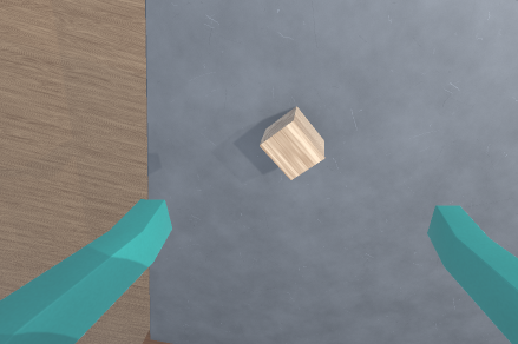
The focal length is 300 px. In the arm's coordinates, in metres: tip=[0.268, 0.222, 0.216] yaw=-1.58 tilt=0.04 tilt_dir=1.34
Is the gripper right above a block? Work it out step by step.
Block: pixel (293, 144)
Spot straight below the gripper: (313, 75)
Gap right in the image ≈ -0.018 m
Gap up in the image ≈ -0.063 m
Image right, in the arm's axes = (cos(yaw), sin(yaw)) = (cos(-1.58), sin(-1.58)) = (-0.009, -1.000)
Image up, in the arm's axes = (-sin(yaw), cos(yaw)) = (1.000, -0.009)
Move = gap right * image right + gap up * image up = -0.018 * (-0.009, -1.000) + (-0.063) * (1.000, -0.009) = (-0.063, 0.019) m
Goal = tip + move = (0.268, 0.222) + (-0.063, 0.019) = (0.205, 0.241) m
Distance to move = sqrt((-0.063)^2 + 0.019^2) = 0.066 m
Lined up (within 0.02 m)? 0.066 >= 0.02, so no
